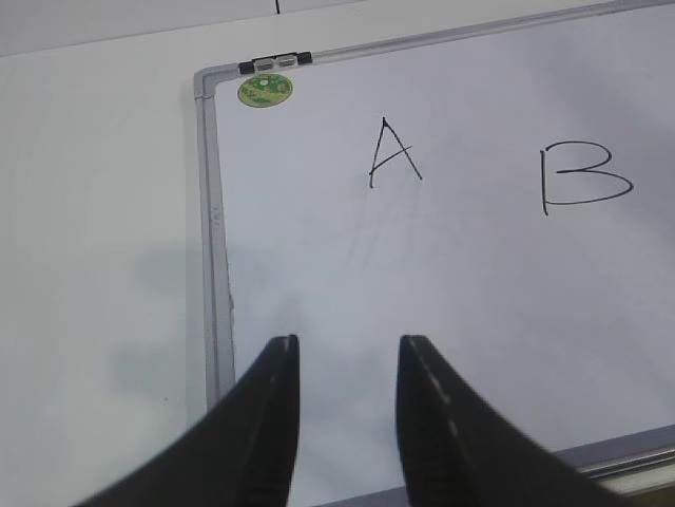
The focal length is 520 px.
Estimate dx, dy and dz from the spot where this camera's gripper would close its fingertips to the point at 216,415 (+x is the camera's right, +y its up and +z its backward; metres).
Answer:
(-0.022, 0.003, 0.037)

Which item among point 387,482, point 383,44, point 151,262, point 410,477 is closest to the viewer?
point 410,477

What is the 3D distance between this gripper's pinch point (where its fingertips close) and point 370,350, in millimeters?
213

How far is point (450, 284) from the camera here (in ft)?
1.167

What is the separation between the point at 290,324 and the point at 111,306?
12.9cm

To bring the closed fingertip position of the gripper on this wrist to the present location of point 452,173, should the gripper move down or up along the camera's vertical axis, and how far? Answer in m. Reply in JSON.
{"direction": "up", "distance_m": 0.082}

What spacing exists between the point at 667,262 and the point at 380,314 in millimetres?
198

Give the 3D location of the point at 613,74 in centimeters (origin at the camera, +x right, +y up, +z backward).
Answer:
(25.7, 15.1, -48.8)

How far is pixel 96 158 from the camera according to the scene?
46.5 centimetres

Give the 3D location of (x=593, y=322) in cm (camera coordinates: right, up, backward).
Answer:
(16.1, -5.5, -33.0)

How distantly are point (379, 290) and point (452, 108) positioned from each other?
207mm

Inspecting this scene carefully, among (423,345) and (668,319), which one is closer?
(423,345)

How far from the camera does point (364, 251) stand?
14.89 inches

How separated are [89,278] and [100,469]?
14.1 centimetres

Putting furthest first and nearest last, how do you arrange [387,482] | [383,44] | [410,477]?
[383,44]
[387,482]
[410,477]

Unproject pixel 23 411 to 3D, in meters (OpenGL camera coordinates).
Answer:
(-0.193, -0.107, -0.322)

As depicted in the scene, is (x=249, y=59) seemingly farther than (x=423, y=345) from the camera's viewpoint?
Yes

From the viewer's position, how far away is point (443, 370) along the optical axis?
99 mm

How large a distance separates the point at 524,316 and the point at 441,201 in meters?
0.111

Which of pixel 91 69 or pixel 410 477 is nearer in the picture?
pixel 410 477

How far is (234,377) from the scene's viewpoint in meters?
0.324

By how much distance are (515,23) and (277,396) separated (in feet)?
1.850

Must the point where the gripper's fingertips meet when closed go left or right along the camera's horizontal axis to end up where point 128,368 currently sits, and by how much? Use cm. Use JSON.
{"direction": "left", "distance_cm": 13.7}

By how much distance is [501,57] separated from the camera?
51.7 cm

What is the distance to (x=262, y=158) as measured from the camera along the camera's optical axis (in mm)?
448

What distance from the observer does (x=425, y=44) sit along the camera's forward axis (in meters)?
0.541

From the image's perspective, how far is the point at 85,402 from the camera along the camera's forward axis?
12.69 inches
